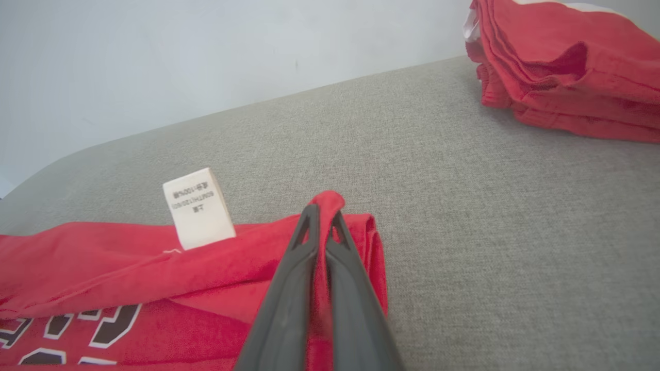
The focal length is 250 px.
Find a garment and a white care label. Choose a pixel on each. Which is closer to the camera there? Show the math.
Garment: at (85, 267), depth ≈ 15.4 cm
White care label: at (193, 195), depth ≈ 11.3 cm
Comparison: 11.3 < 15.4
Closer: white care label
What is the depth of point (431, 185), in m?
0.16
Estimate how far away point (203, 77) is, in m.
0.52
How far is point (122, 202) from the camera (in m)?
0.23
